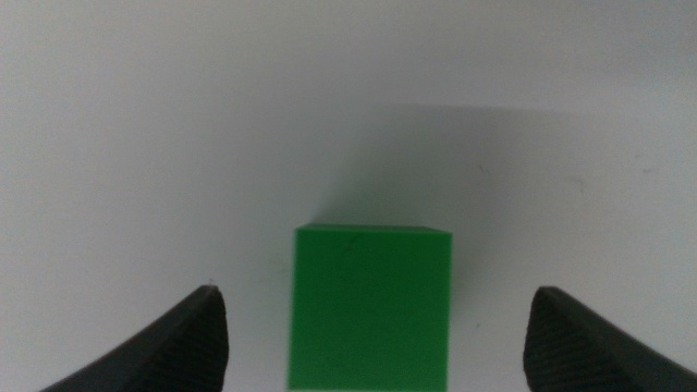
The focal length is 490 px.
- Depth of the green cube located at column 371, row 307 from the viewer? [mm]
- 154mm
- Can you confirm the jaws are lined up with the green cube located at column 371, row 307 to within 40mm? Write 1 for yes and 0 for no.
- 1
